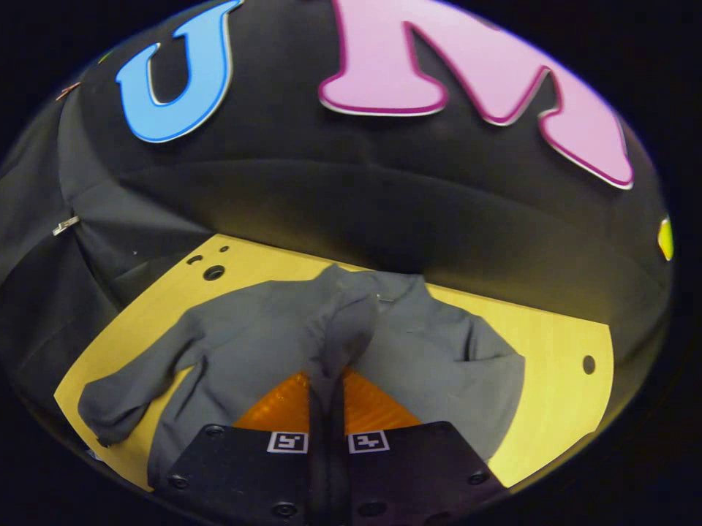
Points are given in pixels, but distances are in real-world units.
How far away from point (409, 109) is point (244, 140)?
0.210m

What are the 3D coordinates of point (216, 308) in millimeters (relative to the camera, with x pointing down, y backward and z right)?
(90, -348, -229)

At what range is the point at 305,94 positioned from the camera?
0.175 meters

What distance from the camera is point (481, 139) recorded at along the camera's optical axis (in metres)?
0.173

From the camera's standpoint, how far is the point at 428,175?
0.235 metres

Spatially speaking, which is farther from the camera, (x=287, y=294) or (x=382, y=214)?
(x=287, y=294)

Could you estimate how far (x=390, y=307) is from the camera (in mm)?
366

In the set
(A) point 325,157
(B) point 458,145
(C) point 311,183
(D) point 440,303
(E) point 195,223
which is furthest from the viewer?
(E) point 195,223

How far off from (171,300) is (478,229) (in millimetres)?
578

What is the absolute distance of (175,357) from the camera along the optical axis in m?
0.252

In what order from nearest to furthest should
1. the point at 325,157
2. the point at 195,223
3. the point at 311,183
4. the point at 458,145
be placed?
1. the point at 458,145
2. the point at 325,157
3. the point at 311,183
4. the point at 195,223

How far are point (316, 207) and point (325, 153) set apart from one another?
0.110m

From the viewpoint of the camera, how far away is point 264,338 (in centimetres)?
31.2

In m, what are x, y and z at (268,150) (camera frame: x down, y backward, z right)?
(-0.165, -0.255, -0.101)

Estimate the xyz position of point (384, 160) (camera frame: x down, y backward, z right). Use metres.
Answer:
(-0.127, -0.233, 0.039)

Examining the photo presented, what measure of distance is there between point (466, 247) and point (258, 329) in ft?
1.133

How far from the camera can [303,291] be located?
404 mm

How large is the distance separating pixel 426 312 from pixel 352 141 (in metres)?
0.290

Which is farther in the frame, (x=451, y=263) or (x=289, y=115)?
(x=451, y=263)

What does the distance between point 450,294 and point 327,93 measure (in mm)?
404

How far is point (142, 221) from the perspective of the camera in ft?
1.607

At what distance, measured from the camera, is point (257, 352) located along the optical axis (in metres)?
0.289
